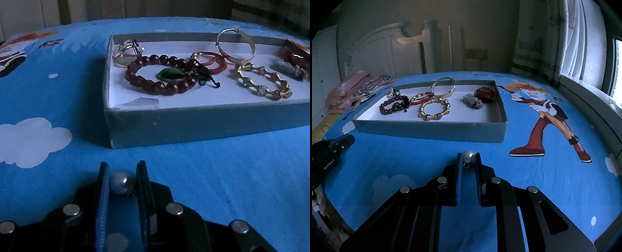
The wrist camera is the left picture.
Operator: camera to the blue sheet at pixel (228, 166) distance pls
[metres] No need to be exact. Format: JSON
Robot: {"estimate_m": 0.14}
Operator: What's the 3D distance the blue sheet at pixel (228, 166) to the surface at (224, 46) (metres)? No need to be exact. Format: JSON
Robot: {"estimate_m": 0.21}
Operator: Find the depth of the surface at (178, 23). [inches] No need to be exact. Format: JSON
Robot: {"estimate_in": 18}
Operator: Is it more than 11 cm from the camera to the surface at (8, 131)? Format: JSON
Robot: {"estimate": true}
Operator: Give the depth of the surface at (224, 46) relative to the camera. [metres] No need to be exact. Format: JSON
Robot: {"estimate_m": 0.29}
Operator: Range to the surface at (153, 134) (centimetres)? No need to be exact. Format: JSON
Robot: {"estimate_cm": 15}
